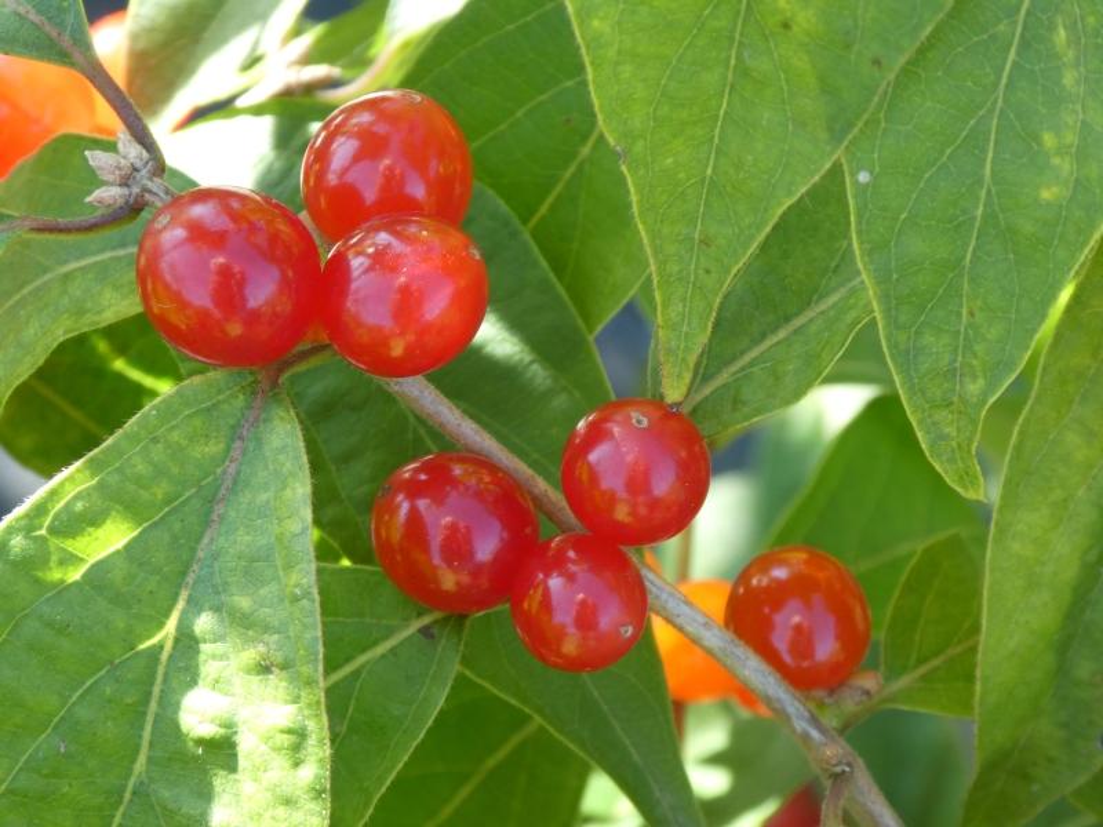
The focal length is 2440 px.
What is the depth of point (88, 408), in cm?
10.6
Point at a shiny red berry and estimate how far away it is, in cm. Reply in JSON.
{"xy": [229, 276], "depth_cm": 8.5}
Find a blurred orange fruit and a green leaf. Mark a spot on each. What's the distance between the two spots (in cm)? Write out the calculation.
Blurred orange fruit: pixel (696, 662), depth ≈ 11.9 cm
Green leaf: pixel (483, 381), depth ≈ 9.9 cm
Gap across the image ≈ 1.7 cm
Depth gap = 11.9 − 9.9 = 2.0 cm
Distance = √(gap across the image² + depth gap²) = √(1.7² + 2.0²) = 2.6 cm
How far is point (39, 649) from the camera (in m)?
0.083
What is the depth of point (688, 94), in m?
0.079
